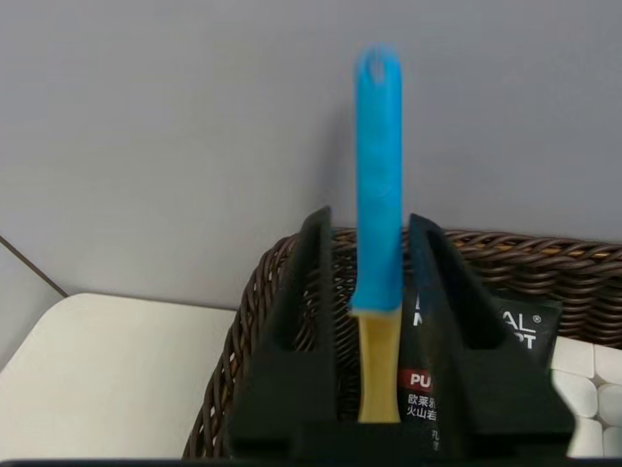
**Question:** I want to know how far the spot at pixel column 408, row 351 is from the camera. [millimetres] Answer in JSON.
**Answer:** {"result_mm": 189}

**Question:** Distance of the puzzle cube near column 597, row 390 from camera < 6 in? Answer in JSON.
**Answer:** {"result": false}

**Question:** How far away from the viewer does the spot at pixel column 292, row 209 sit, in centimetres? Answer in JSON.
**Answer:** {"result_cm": 22}

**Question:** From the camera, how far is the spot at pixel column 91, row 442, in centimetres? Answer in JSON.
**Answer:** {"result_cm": 27}

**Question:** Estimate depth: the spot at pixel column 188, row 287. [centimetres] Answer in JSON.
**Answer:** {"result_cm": 31}

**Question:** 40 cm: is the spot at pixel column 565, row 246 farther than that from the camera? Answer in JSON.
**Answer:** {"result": false}

